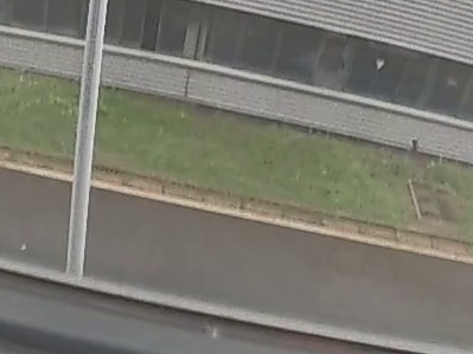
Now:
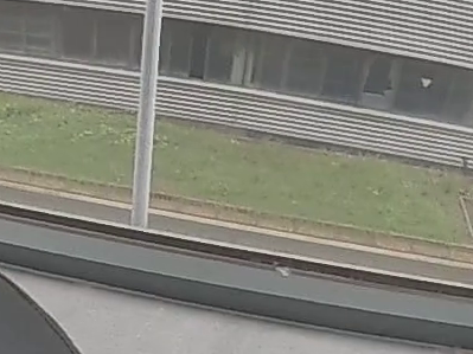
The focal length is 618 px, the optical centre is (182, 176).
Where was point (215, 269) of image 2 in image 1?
[135, 327]
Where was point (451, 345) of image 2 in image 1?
out of view
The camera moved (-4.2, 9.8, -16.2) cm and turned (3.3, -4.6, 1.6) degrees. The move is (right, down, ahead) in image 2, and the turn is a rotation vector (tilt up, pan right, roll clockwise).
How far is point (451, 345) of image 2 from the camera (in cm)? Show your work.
Same point in image 1: out of view, so can't triangulate
Depth: about 87.5 cm
